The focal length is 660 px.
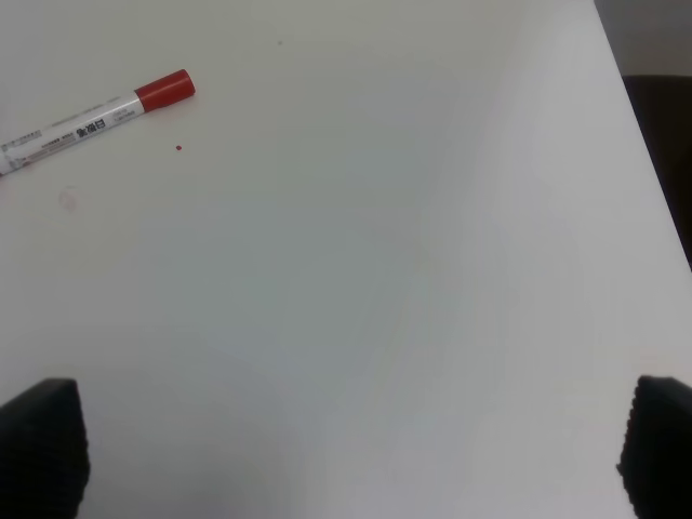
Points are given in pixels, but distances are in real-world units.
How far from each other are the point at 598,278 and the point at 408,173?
0.126m

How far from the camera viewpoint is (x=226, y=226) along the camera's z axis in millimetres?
383

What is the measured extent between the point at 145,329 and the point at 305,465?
0.364 ft

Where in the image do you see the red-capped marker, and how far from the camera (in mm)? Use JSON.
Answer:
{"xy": [92, 121], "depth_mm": 412}

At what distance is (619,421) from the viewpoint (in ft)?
1.083

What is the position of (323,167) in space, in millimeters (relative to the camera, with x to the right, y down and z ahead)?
(-15, -58, 407)

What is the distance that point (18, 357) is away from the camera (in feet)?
1.123

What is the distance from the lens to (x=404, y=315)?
1.174 ft

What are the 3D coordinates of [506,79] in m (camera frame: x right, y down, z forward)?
(0.107, -0.123, 0.451)

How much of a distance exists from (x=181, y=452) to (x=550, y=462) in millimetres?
179

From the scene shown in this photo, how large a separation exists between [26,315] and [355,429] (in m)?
0.184

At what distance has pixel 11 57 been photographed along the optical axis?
0.446 metres

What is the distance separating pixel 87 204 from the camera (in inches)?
15.23

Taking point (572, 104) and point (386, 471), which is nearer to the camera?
point (386, 471)

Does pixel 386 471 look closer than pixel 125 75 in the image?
Yes

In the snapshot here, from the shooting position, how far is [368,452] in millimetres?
323

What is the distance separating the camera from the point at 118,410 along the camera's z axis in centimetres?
33.0
